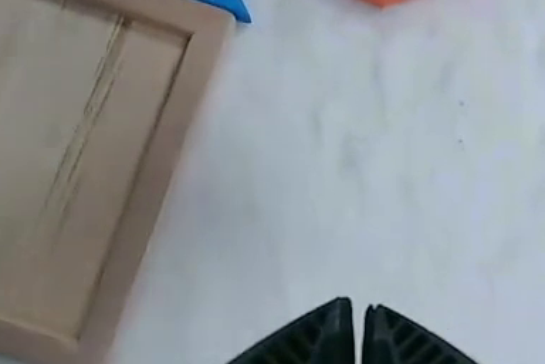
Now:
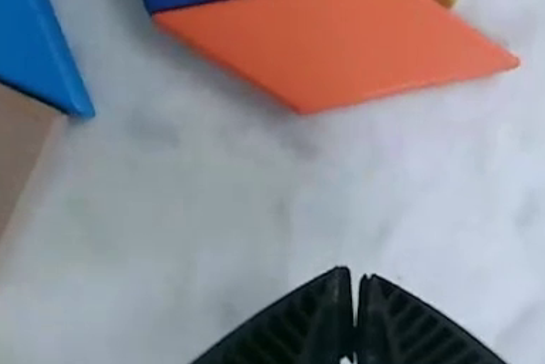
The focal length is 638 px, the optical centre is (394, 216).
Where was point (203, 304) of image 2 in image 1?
[330, 136]
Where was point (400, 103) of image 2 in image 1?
out of view
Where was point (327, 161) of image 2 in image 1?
[400, 35]
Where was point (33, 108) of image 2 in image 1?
[218, 14]
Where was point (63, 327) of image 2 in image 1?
[240, 158]
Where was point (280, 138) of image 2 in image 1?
[368, 24]
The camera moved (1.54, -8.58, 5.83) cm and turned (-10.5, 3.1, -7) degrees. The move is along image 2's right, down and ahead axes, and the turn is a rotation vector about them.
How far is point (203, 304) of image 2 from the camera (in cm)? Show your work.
Same point in image 1: (330, 136)
Lens distortion: small
Without the rotation = (330, 136) rotated by (10.5, -3.1, 7) degrees = (310, 2)
Disparity in y = 2 - 304 = -302 px
Pixels from centre = 2 - 216 = -214 px
Depth = (focal length × move down - pixels from centre × move ahead) / disparity = (638 × (-8.58) - (-214) × 5.83) / (-302) = (-5474.04 - (-1247.62)) / (-302) = -4226.42 / (-302) = 14.0 cm
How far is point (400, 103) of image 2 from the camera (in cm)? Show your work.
Same point in image 1: out of view, so can't triangulate
Depth ≈ 14.1 cm
